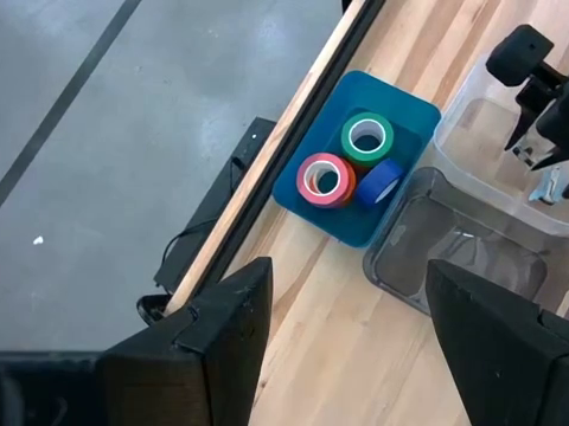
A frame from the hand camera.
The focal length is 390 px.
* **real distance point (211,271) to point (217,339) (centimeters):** 43.6
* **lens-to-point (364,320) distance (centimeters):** 44.8
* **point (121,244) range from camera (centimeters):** 151.3
